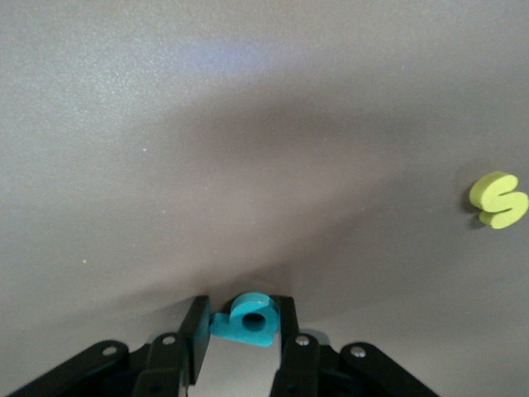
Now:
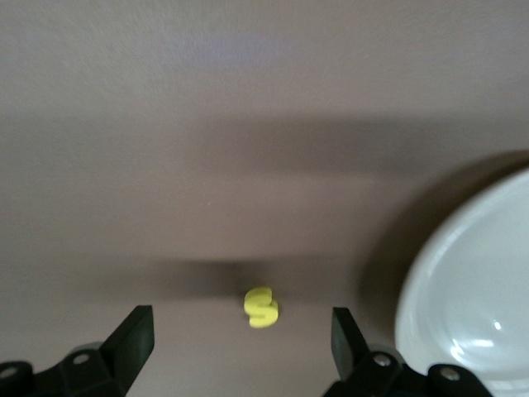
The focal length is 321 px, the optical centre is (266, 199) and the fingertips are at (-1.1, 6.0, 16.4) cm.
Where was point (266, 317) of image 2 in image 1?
[514, 208]
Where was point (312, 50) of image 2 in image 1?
out of view
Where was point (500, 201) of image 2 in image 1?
out of view
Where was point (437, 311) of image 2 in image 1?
out of view
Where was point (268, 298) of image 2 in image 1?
[511, 181]
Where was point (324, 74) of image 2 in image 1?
out of view
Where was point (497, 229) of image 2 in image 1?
out of view
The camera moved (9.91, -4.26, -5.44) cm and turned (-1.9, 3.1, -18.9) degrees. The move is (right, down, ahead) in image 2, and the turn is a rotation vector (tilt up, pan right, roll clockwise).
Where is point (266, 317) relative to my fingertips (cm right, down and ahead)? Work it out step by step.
Match in image 1: (514, 208)
Lens distortion: small
Without the rotation = (514, 208) rotated by (1.9, -3.1, 18.9) degrees = (473, 271)
Parallax in x = 473 − 266 = 207 px
Pixels from centre = 473 − 266 = 207 px
Depth = (focal length × move right − pixels from centre × move ahead) ÷ parallax = (321 × 9.91 − 207 × (-5.44)) ÷ 207 = (3181.11 − (-1126.08)) ÷ 207 = 4307.19 ÷ 207 = 20.8 cm
Right of the camera = (x − centre x) × depth ÷ focal length = (266 − 266) × 20.8 ÷ 321 = 0.0 cm
Down from the camera = (y − centre y) × depth ÷ focal length = (317 − 199) × 20.8 ÷ 321 = 7.6 cm
Offset = (right, down, depth) − fingertips = (0.0, 7.6, 20.8) − (-1.1, 6.0, 16.4) = (1.1, 1.6, 4.4) cm
Between the fingers? no
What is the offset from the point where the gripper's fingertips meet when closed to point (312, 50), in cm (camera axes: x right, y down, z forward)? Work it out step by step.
Match in image 1: out of view, so can't triangulate
Estimated depth ≈ 16.1 cm
Right of the camera = (x − centre x) × depth ÷ focal length = (312 − 266) × 16.1 ÷ 321 = 2.3 cm
Down from the camera = (y − centre y) × depth ÷ focal length = (50 − 199) × 16.1 ÷ 321 = -7.5 cm
Offset = (right, down, depth) − fingertips = (2.3, -7.5, 16.1) − (-1.1, 6.0, 16.4) = (3.4, -13.5, -0.3) cm
Between the fingers? no
